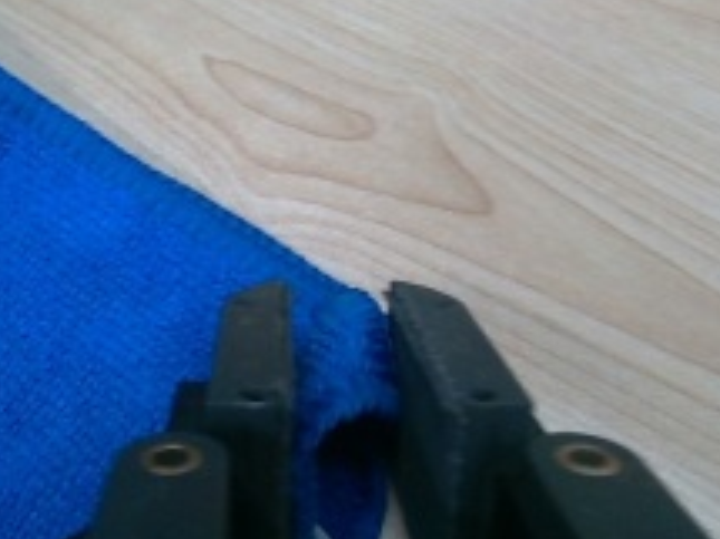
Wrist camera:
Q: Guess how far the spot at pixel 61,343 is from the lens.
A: approx. 9.4 centimeters
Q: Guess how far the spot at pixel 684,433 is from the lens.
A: approx. 11.3 centimeters
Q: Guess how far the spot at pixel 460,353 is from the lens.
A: approx. 8.1 centimeters
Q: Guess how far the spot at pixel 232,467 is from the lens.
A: approx. 6.8 centimeters
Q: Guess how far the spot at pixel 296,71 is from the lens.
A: approx. 14.0 centimeters
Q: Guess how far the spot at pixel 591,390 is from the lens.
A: approx. 11.5 centimeters
